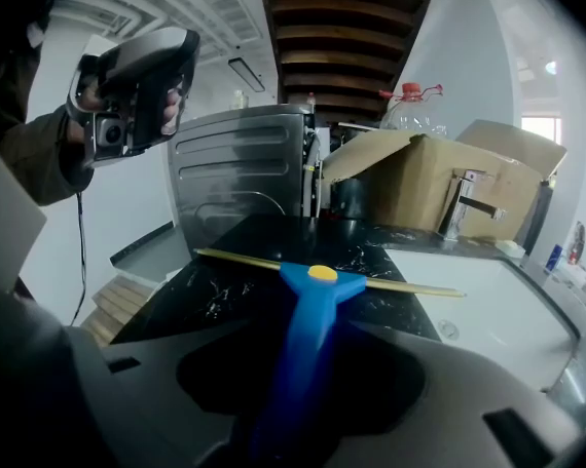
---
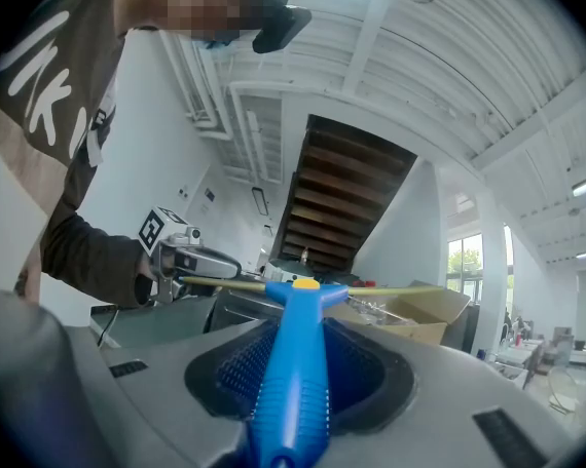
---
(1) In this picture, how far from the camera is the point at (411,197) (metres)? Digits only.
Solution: 1.548
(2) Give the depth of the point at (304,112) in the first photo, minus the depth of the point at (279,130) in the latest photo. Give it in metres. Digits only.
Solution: -1.451
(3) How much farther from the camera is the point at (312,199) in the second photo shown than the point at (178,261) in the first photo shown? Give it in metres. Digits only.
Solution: 0.882
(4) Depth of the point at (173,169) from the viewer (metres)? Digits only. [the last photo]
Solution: 1.494
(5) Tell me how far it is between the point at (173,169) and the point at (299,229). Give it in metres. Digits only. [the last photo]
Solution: 1.871
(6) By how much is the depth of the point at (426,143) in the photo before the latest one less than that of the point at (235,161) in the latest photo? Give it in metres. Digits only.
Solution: 2.204
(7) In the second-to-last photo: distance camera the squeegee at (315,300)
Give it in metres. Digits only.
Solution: 0.105
